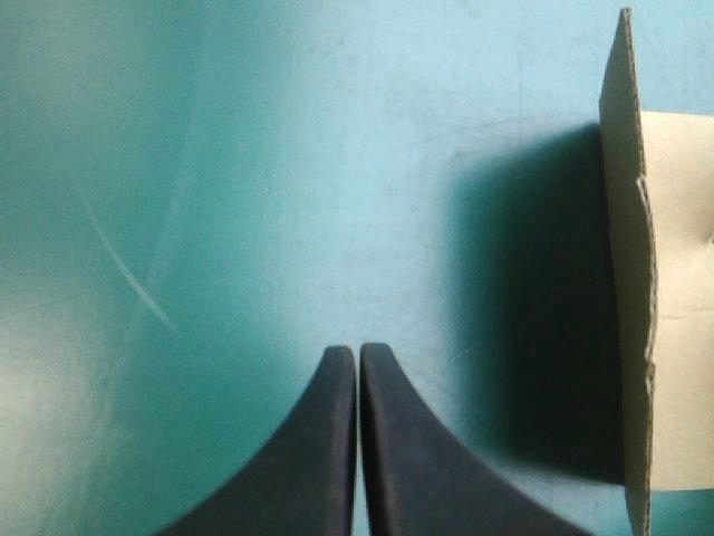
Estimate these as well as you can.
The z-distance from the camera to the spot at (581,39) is 29.3 cm.
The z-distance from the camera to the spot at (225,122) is 25.1 cm.
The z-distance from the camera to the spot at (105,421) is 21.9 cm.
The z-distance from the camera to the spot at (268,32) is 26.3 cm.
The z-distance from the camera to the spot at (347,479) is 7.2 cm.
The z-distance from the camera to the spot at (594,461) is 25.0 cm.
